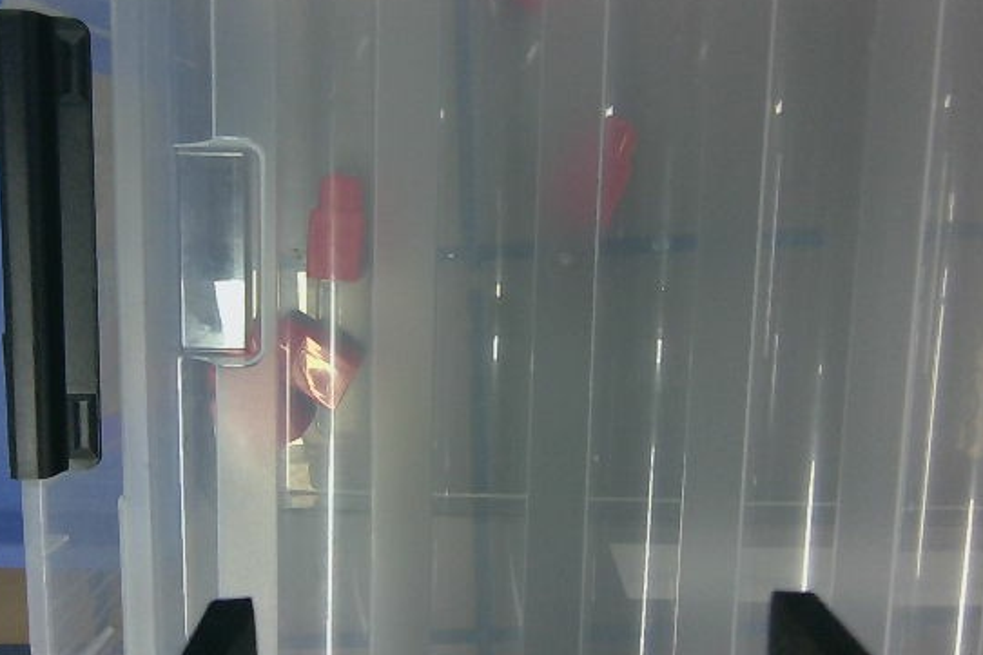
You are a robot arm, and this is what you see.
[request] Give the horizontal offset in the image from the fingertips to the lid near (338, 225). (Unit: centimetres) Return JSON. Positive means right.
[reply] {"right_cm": -5.0}
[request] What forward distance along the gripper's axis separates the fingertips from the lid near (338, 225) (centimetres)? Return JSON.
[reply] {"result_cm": 14.6}
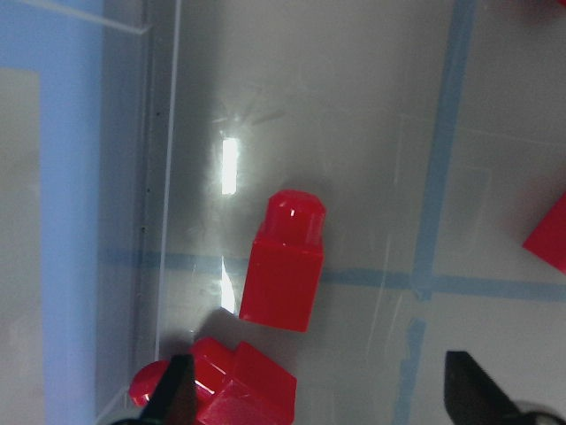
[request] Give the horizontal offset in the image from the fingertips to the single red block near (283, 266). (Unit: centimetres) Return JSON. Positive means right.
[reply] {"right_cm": -1.3}
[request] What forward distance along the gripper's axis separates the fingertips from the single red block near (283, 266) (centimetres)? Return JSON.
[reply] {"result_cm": 1.7}
